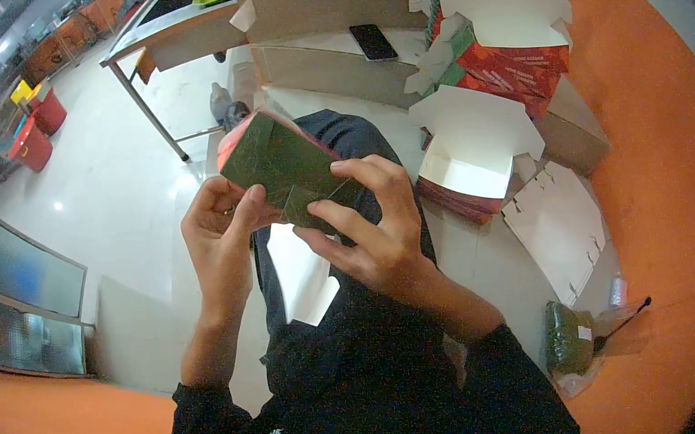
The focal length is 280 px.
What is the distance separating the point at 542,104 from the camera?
0.401 m

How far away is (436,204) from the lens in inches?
22.03

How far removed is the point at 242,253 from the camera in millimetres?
212

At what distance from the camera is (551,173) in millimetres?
623

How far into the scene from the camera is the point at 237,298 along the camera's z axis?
0.225 metres

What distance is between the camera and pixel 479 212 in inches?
20.70

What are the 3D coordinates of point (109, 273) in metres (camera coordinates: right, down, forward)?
(-1.246, 0.324, 1.024)

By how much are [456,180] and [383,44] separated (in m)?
0.369

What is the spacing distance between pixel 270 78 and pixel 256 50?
0.102 metres

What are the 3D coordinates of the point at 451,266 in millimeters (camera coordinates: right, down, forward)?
(213, 101, 530)

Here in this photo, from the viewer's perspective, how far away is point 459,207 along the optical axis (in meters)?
0.535

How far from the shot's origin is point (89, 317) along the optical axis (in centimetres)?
88.0

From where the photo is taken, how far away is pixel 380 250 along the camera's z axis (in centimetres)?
19.7

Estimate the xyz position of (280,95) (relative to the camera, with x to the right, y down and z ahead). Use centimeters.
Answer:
(-18.7, -34.4, 71.0)
